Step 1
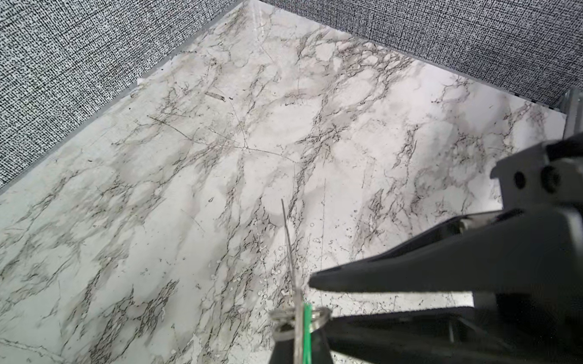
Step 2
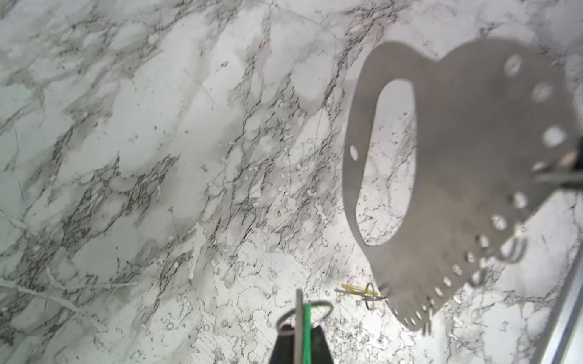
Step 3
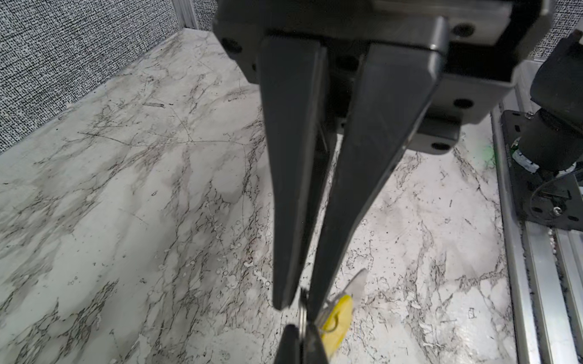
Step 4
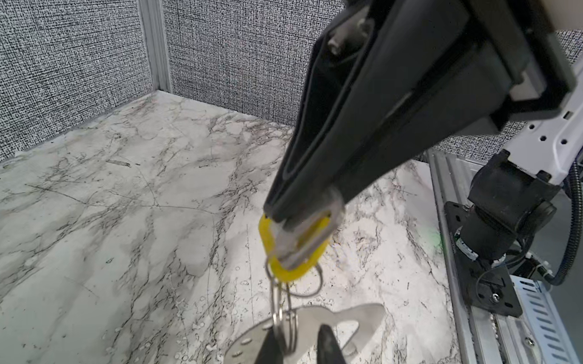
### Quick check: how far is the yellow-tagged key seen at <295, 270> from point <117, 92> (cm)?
~77.3 centimetres

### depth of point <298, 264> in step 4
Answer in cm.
Somewhere near 7.8 centimetres.

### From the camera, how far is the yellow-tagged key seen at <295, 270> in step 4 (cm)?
It's 7.8 centimetres away.

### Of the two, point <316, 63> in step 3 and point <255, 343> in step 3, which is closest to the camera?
Point <316, 63> in step 3 is closest.

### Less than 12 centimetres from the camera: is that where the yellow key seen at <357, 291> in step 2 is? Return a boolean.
false

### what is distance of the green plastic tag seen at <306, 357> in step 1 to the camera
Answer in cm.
Around 7.6 centimetres.

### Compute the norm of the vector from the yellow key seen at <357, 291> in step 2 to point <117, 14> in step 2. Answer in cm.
My estimate is 38.4 centimetres.

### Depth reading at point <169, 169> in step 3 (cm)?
The camera is 41.1 centimetres from point <169, 169> in step 3.

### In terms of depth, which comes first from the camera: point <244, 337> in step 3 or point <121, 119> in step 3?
That would be point <244, 337> in step 3.

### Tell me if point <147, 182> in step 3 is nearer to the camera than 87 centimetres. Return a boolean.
true

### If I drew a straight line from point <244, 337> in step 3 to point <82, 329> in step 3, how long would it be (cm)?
The distance is about 15.8 centimetres.

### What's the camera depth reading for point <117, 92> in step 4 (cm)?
I'd estimate 68.9 centimetres.

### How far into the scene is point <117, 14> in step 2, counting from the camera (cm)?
32.6 centimetres from the camera.

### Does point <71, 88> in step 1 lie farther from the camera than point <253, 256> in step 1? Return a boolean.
true

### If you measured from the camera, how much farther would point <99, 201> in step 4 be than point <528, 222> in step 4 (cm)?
That's about 8.9 centimetres.

